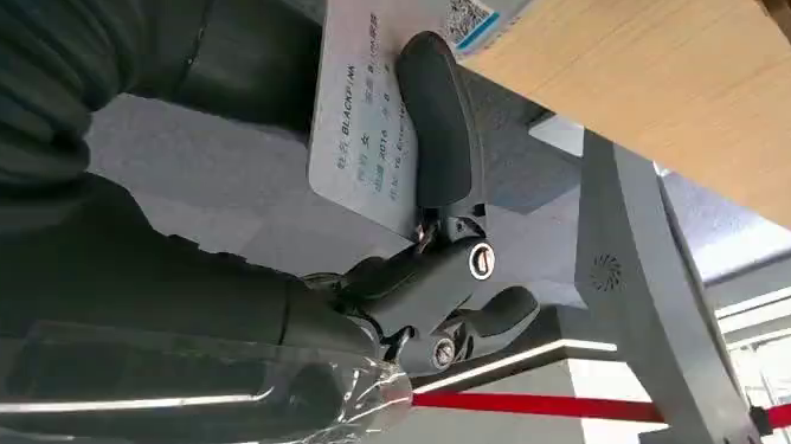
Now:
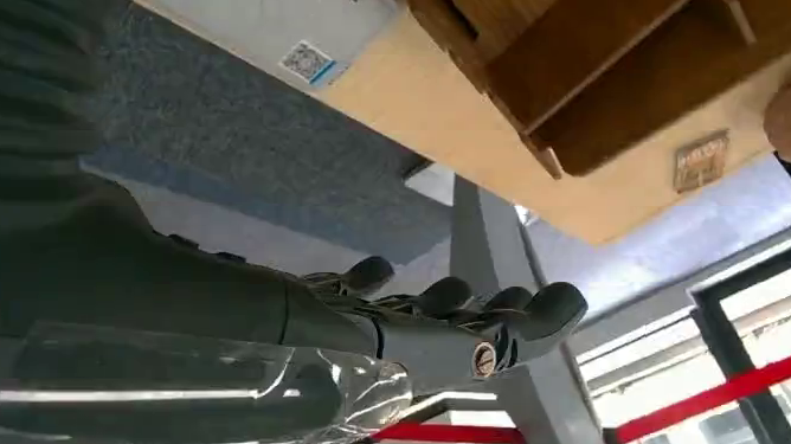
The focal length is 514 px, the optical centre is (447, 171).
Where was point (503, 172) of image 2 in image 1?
[699, 148]
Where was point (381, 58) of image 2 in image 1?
[559, 4]
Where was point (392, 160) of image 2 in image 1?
[515, 110]
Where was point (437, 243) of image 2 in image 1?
[561, 194]
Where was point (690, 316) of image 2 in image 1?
out of view
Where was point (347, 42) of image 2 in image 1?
out of view
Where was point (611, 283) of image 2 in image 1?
[753, 238]
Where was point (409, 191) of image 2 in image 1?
[533, 140]
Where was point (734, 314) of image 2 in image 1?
out of view
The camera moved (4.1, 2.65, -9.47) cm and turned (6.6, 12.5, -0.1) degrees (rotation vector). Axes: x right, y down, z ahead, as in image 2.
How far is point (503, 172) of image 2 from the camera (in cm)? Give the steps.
Same point in image 1: (699, 148)
Lens distortion: small
With the camera's turn undone = (699, 148) rotated by (-6.6, -12.5, 0.1) degrees = (572, 207)
Parallax in x = 572 − 503 = 69 px
Pixels from centre = 572 − 447 = 125 px
Depth = (focal length × move right − pixels from centre × move ahead) ÷ parallax = (514 × 4.1 − 125 × (-9.47)) ÷ 69 = (2107.4 − (-1183.75)) ÷ 69 = 3291.15 ÷ 69 = 47.7 cm
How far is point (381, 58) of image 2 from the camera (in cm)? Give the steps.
Same point in image 1: (559, 4)
Lens distortion: small
With the camera's turn undone = (559, 4) rotated by (-6.6, -12.5, 0.1) degrees = (444, 71)
Parallax in x = 444 − 381 = 63 px
Pixels from centre = 444 − 447 = -3 px
Depth = (focal length × move right − pixels from centre × move ahead) ÷ parallax = (514 × 4.1 − (-3) × (-9.47)) ÷ 63 = (2107.4 − 28.41) ÷ 63 = 2078.99 ÷ 63 = 33.0 cm
